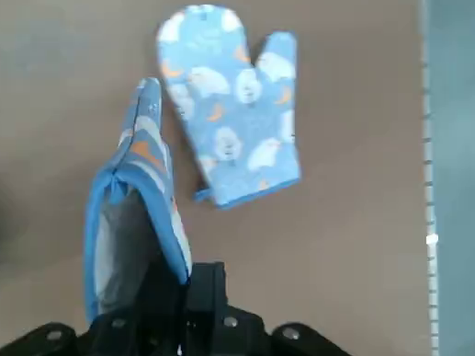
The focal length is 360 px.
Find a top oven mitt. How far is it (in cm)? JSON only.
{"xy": [234, 104], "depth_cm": 45.6}
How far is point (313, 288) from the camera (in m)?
0.61
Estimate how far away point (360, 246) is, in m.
0.60
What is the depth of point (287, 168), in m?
0.50
